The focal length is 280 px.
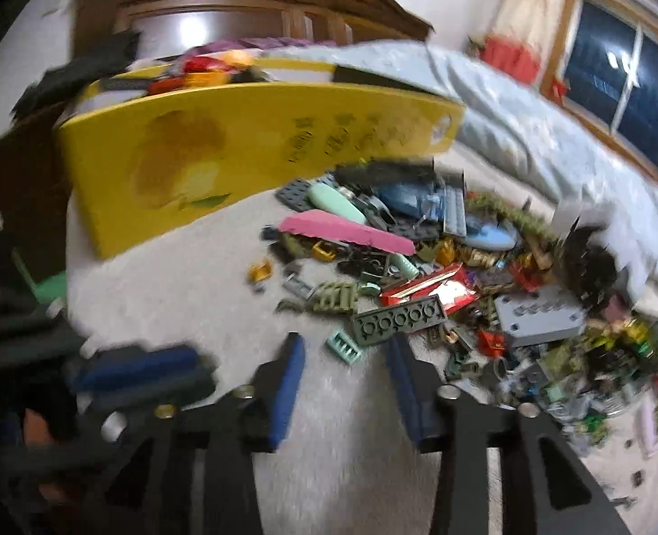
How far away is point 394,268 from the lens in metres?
0.157

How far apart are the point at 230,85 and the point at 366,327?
15.0 centimetres

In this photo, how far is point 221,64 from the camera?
191 mm

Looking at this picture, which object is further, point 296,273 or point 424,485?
point 296,273

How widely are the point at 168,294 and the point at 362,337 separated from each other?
103 mm

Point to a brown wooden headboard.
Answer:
(248, 6)

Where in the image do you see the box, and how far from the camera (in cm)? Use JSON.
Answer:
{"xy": [248, 145], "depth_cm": 16.3}

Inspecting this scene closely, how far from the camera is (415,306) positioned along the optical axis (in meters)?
0.133

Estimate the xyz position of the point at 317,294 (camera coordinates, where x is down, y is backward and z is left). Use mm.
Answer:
(14, -140, 6)

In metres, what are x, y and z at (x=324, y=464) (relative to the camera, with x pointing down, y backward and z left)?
(0.076, -0.086, 0.003)

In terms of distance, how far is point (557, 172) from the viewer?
13.56 inches

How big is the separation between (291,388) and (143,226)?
0.447 ft

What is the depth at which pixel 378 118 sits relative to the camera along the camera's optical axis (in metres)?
0.229

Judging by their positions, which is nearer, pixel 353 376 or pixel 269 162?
pixel 353 376

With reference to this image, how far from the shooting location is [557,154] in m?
0.373

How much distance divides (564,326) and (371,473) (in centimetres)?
13.8

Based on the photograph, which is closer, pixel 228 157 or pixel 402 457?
pixel 402 457

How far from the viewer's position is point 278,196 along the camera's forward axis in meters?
0.194

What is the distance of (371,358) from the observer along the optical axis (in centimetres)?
12.2
